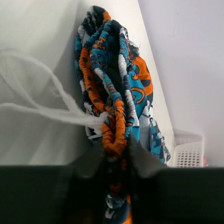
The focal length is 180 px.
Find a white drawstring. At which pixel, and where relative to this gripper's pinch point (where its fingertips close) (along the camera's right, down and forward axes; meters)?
(38,100), offset (-0.055, -0.026, -0.011)

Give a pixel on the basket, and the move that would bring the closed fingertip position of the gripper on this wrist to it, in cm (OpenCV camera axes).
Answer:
(188, 151), offset (28.2, 13.0, 53.1)

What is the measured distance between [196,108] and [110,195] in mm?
471

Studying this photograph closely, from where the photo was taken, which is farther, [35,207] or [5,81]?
[5,81]

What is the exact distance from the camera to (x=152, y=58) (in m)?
0.397

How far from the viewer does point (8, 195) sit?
3.6 centimetres

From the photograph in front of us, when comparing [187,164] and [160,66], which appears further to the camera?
[187,164]

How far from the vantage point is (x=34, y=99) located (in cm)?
13.5

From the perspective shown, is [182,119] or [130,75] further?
[182,119]

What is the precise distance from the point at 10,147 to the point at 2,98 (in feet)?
0.102

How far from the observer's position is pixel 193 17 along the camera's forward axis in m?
0.301

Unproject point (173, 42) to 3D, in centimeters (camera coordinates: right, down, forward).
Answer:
(11.7, -13.4, 35.2)

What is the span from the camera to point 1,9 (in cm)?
11.1

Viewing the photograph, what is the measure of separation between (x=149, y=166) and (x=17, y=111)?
9.1cm

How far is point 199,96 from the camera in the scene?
46.6 centimetres

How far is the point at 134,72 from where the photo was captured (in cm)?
16.8

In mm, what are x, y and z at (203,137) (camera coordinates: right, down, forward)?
(325, 92, 656)

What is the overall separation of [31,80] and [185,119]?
0.540 m

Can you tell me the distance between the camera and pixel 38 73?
5.38 inches
